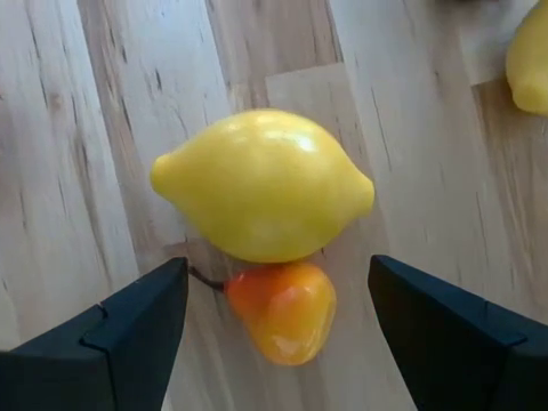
Question: camera to the small orange fruit at [280, 308] distance pls
Answer in centimetres. Tell me briefly.
Answer: It's roughly 10.8 cm from the lens.

Question: Distance between the yellow lemon at [262, 186] and the small orange fruit at [280, 308] please
Answer in centimetres. Tell me briefly.
Answer: roughly 3.7 cm

Question: What is the direct line distance between the surface at [11, 91] and the surface at [432, 338]? Answer in centimetres. Tell me briefly.
Answer: Straight line: 15.0 cm.

Question: Quick one: the yellow lemon at [262, 186] nearer the lens than the surface at [62, 151]? (yes/no)
Answer: Yes

Question: Out of the surface at [359, 111] and the surface at [155, 167], which is closer in? Tell me briefly.
Answer: Closer: the surface at [155, 167]

